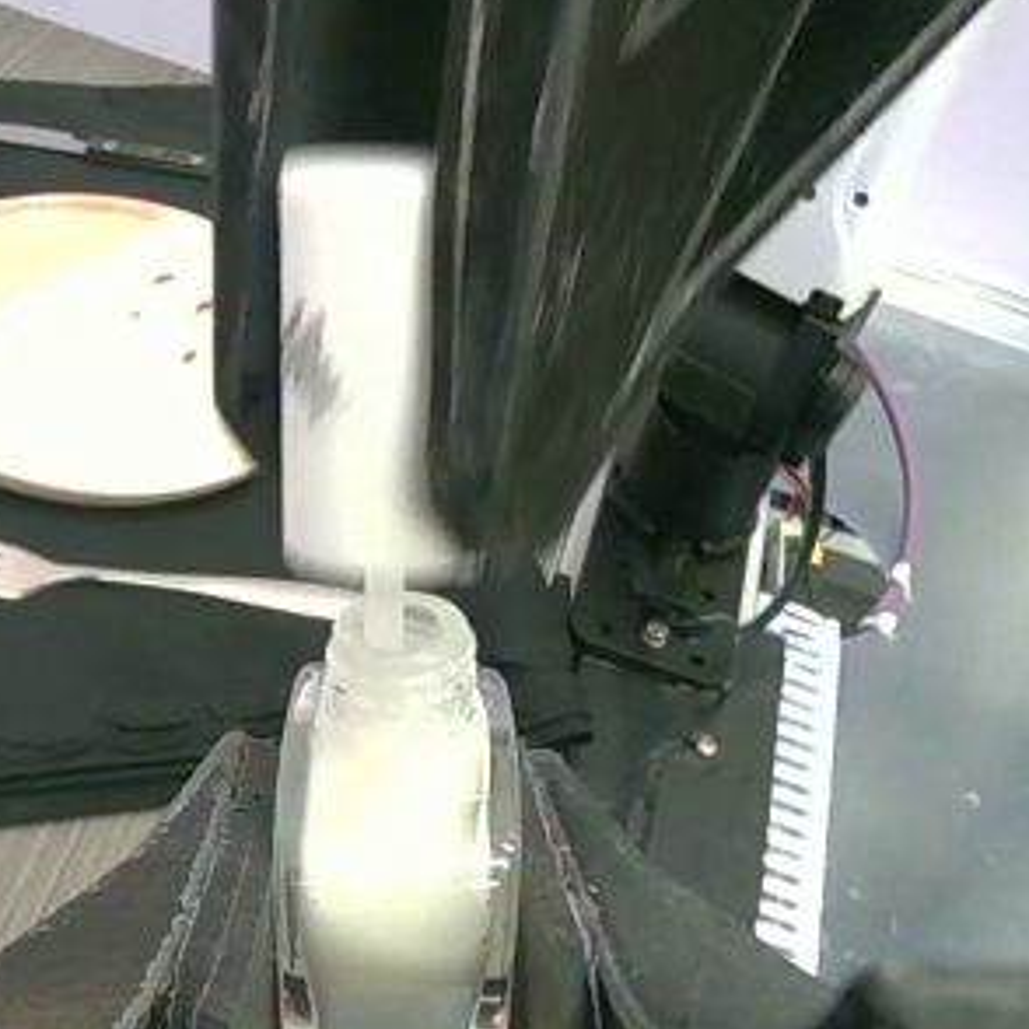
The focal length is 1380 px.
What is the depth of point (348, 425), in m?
0.10
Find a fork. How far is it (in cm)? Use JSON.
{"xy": [54, 575], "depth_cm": 52.0}
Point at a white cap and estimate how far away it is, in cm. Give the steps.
Position in the image: (351, 348)
Opposite edges: (372, 148), (376, 574)
Size in pixels = sqrt((376 - 372)^2 + (574 - 148)^2) = 426 px
Actual size: about 3.0 cm
Depth = focal length * actual size / size in pixels = 1380 * 3.0 / 426 = 9.7 cm
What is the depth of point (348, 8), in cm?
9.6
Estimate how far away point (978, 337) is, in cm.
80.4
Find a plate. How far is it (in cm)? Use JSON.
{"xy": [54, 348], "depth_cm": 60.3}
